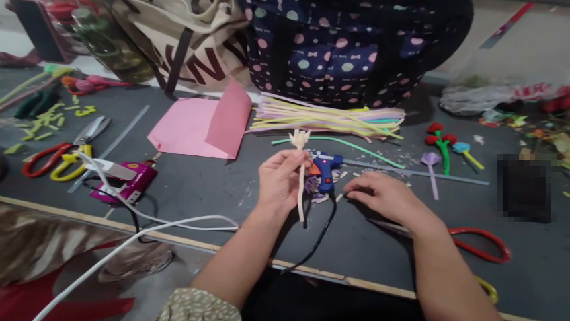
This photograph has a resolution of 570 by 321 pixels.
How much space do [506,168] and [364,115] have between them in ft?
0.994

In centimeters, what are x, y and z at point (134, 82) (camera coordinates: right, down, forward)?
(-38.6, -26.4, 60.6)

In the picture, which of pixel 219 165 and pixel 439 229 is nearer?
pixel 439 229

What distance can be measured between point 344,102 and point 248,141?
24.5cm

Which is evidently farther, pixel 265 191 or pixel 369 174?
pixel 369 174

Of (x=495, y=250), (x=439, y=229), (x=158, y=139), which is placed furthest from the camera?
(x=158, y=139)

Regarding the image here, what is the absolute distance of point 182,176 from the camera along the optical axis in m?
0.437

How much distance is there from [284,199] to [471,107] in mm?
508

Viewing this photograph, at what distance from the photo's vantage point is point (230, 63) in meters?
0.511

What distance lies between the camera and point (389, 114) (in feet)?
1.447

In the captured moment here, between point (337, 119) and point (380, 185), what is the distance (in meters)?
0.223

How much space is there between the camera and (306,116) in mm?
454

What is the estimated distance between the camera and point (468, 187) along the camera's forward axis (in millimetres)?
390

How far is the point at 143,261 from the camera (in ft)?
2.743

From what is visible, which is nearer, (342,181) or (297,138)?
(297,138)

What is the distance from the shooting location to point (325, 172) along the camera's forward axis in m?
0.392

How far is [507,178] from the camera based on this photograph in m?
0.374

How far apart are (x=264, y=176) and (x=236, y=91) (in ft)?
0.886

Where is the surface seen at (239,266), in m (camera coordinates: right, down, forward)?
(-0.063, 0.195, 0.288)

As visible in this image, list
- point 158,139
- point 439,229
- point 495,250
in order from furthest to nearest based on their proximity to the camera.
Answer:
point 158,139 → point 495,250 → point 439,229

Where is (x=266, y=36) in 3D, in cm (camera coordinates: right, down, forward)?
(-3.1, -28.5, 39.7)

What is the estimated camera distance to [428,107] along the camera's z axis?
0.519 m

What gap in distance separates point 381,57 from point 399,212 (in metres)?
0.344
